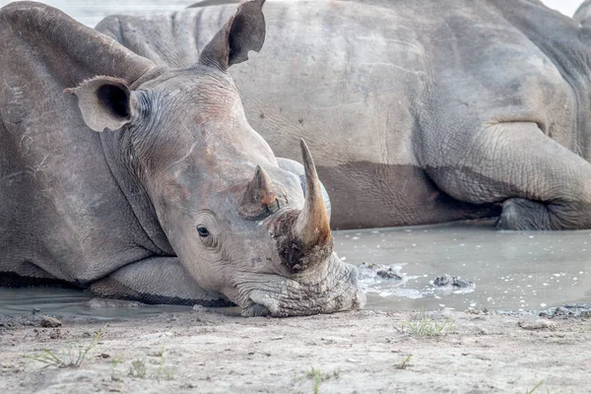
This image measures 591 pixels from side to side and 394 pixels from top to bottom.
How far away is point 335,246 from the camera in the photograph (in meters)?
16.8

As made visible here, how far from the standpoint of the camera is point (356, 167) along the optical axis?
18.8 meters

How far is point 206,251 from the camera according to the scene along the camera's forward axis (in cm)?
1217

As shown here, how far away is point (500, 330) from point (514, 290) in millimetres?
2996

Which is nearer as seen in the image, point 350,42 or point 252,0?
point 252,0

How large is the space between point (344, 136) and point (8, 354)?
9432mm

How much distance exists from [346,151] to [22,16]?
4909mm

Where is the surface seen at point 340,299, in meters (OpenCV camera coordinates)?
(0.22, 0.50, 11.66)

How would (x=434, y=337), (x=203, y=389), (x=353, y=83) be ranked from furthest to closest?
1. (x=353, y=83)
2. (x=434, y=337)
3. (x=203, y=389)

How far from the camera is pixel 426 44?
63.9 feet

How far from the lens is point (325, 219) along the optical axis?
35.4 feet

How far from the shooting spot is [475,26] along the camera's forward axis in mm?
19781

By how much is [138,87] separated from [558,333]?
411cm

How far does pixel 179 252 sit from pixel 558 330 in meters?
2.75

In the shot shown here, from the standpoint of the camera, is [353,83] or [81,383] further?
[353,83]

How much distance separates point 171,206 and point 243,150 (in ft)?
1.58

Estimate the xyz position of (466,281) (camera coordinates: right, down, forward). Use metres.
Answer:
(0.99, 0.49, 13.98)

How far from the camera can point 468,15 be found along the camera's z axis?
65.7 ft

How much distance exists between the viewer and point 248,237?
11.7 meters

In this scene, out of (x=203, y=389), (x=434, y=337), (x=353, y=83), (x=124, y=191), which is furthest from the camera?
(x=353, y=83)

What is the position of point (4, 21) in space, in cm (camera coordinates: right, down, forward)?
(-173, -105, 1435)

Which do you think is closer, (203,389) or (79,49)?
(203,389)

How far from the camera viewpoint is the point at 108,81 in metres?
12.5
